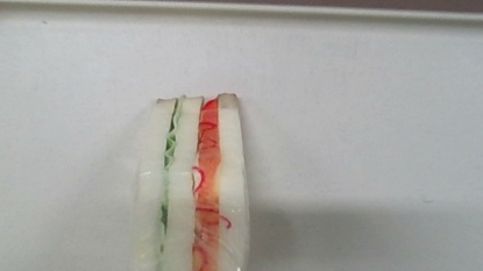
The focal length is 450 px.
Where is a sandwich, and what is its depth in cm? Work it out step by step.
Location: (187, 242)
Endpoints: (132, 245), (248, 251)
Apparent span = √((248 − 132)² + (251 − 245)²) = 116 px
Real span ≈ 4.8 cm
Depth = focal length × real span / apparent span = 450 × 4.8 / 116 = 18.6 cm
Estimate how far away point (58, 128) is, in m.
0.258
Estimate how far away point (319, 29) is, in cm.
25.8
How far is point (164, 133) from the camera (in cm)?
22.1
